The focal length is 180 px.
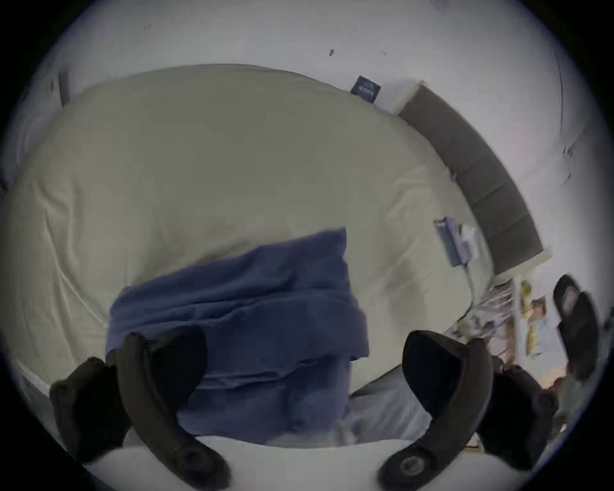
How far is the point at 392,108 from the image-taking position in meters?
0.93

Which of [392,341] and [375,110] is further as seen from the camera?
[375,110]

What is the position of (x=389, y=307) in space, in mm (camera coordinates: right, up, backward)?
(127, -94, -251)

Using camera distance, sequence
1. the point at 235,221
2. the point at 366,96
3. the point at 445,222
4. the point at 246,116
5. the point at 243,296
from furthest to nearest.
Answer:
the point at 366,96 → the point at 445,222 → the point at 246,116 → the point at 235,221 → the point at 243,296

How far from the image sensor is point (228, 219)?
0.19 meters

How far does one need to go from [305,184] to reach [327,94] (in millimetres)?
572

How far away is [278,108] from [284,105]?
0.04 metres

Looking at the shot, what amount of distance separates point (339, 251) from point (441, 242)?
14.49 inches

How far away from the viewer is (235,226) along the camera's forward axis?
0.638ft

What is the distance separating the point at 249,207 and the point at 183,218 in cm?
8.2

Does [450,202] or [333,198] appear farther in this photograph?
[450,202]

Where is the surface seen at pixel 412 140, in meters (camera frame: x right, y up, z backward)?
(0.493, 0.497, -0.667)

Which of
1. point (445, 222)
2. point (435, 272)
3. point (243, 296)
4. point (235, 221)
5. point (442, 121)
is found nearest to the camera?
point (243, 296)

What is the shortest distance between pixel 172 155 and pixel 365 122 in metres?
0.61

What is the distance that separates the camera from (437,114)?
2.162 ft

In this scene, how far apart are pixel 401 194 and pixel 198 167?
0.43 m

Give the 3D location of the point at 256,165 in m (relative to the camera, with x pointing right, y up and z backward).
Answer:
(-0.074, 0.119, -0.243)

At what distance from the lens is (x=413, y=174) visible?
0.49m

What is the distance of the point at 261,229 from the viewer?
0.681ft

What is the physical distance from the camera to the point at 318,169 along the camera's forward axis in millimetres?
297

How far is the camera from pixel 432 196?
490 millimetres

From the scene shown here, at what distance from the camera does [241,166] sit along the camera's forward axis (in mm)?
231

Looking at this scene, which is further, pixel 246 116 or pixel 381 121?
pixel 381 121
